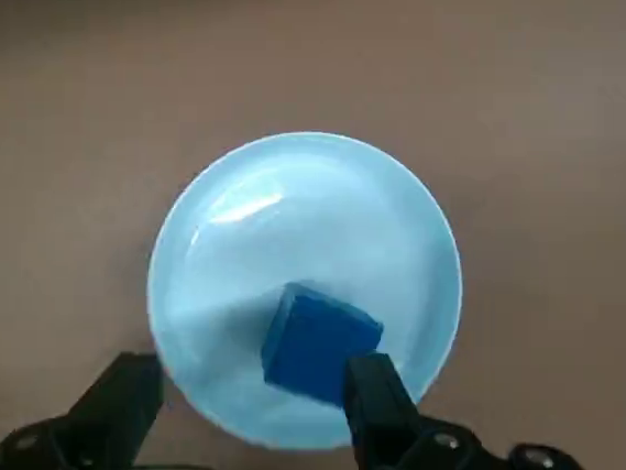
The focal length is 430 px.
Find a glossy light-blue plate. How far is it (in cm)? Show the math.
Pixel: (314, 203)
Edges: (168, 371), (439, 207)
Apparent span = √((439 − 168)² + (371 − 207)²) = 317 px
Actual span ≈ 18.8 cm
Distance from the camera = focal length × actual span ÷ apparent span = 430 × 18.8 ÷ 317 = 25.5 cm
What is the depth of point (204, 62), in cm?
26.4
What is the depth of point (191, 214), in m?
0.250
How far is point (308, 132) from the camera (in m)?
0.255
